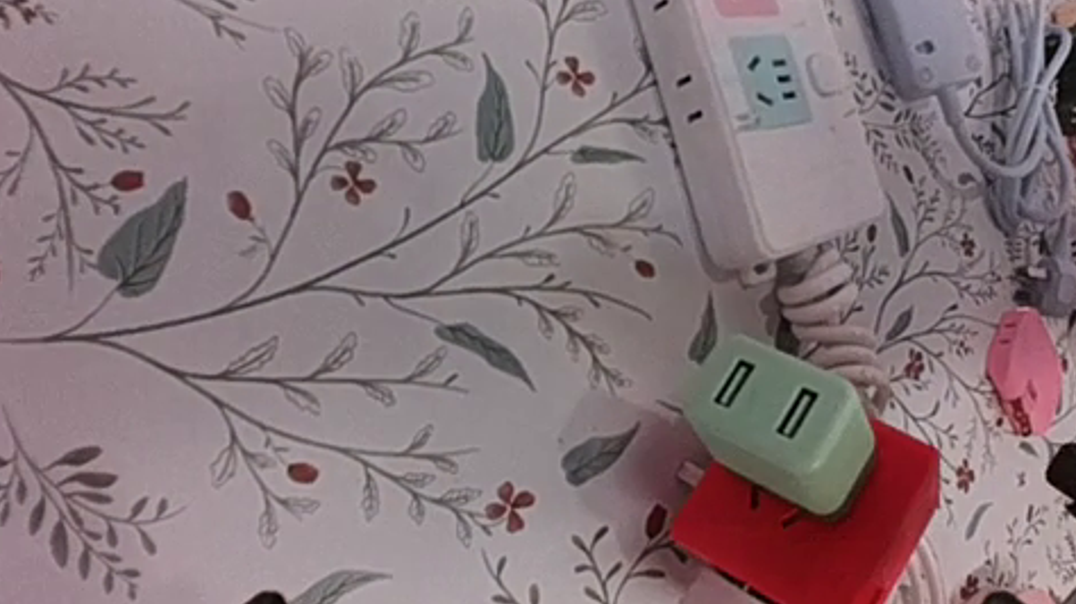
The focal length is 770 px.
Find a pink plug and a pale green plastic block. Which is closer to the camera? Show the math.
Pink plug: pixel (1024, 364), depth: about 38.5 cm
Pale green plastic block: pixel (786, 423), depth: about 17.3 cm
Compare the depths: 17.3 < 38.5
Answer: pale green plastic block
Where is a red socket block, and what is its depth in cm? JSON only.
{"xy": [831, 571], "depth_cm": 19.1}
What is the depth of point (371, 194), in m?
0.208
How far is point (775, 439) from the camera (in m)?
0.172
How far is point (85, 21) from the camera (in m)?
0.164
